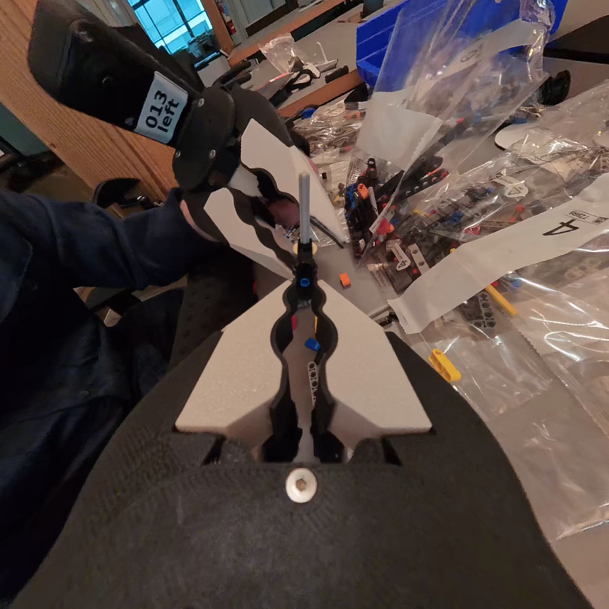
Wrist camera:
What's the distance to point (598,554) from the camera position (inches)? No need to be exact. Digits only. 5
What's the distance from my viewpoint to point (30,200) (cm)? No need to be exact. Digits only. 31
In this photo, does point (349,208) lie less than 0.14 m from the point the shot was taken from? No
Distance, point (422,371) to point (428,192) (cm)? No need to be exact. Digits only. 23
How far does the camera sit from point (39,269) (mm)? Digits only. 303
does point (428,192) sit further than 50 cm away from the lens No
